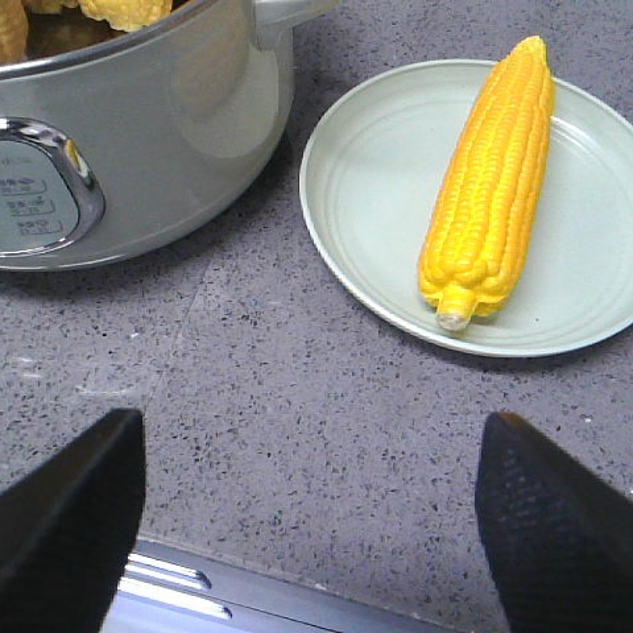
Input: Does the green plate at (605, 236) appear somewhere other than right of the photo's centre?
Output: no
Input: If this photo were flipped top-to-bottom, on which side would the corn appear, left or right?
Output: right
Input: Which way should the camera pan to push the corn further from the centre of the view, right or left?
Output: left
